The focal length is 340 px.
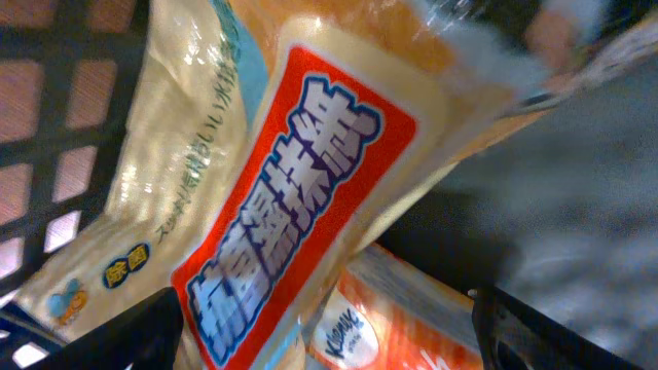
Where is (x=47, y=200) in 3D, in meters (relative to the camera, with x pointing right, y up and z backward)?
(-0.102, -0.005, -0.119)

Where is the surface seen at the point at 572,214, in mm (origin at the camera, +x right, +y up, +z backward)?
(80, -9, -110)

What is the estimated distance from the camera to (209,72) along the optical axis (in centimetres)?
11.0

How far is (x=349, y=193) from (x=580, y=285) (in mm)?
99

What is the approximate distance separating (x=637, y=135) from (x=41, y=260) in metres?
0.214

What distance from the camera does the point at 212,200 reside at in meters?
0.113

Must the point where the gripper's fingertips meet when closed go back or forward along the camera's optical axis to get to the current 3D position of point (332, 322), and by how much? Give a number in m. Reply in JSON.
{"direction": "forward", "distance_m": 0.020}

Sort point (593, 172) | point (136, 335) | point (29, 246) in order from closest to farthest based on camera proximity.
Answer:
point (136, 335) → point (593, 172) → point (29, 246)

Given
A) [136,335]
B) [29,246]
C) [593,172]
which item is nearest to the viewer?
[136,335]

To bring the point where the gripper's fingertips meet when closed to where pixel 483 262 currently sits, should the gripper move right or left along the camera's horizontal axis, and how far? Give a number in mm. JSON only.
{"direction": "right", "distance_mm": 58}

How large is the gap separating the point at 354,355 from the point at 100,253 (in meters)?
0.102

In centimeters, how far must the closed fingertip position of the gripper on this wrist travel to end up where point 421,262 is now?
5.0

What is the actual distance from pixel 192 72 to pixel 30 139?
51 mm

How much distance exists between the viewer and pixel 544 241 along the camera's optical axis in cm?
11.6

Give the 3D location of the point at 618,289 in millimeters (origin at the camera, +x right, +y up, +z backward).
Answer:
(101, -36, -116)

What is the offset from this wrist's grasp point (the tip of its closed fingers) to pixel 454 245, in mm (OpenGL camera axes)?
(47, 12, -28)

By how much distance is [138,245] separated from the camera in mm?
125

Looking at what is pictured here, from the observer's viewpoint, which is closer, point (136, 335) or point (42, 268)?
point (136, 335)

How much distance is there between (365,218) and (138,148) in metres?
0.096

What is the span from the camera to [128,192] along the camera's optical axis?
13.2 cm

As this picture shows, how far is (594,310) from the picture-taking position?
121 millimetres

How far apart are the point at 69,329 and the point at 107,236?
3.5cm

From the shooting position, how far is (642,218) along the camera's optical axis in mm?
105

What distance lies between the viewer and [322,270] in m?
0.087

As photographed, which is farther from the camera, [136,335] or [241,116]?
[241,116]

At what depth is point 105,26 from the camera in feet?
0.312
